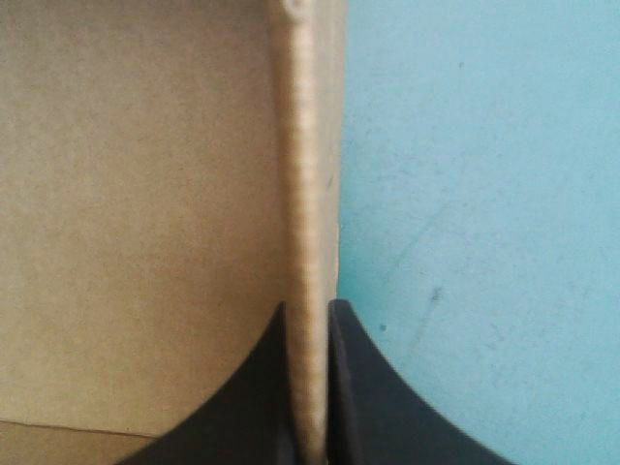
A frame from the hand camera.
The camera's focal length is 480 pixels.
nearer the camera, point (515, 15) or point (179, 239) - point (179, 239)
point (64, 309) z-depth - 6.6 inches
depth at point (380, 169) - 11.7 inches
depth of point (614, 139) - 11.6 inches
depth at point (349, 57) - 11.8 inches
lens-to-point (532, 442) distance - 11.4 inches
